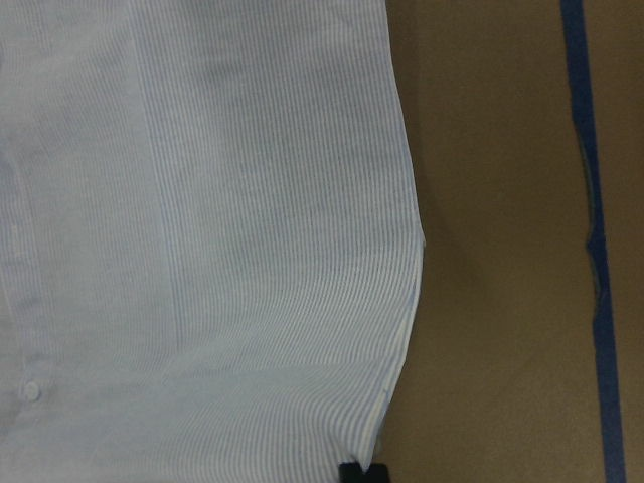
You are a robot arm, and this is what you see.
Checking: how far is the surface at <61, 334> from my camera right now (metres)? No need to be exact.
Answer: About 0.32 m
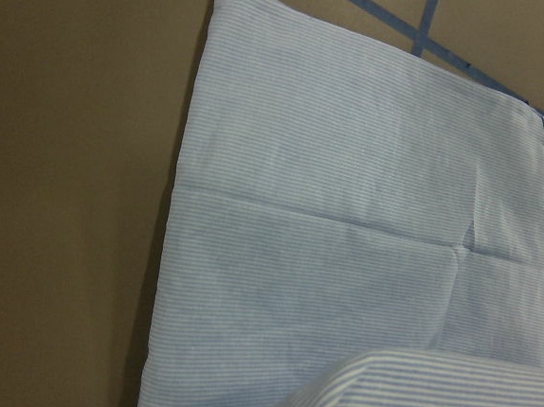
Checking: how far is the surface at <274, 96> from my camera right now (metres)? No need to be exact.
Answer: About 0.30 m
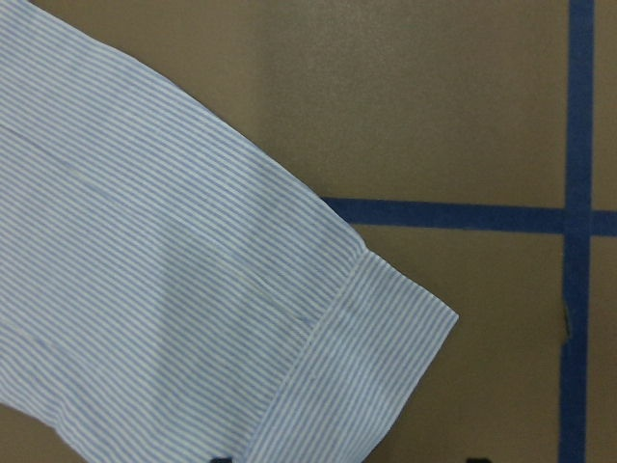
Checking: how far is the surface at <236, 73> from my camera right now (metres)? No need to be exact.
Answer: About 0.18 m
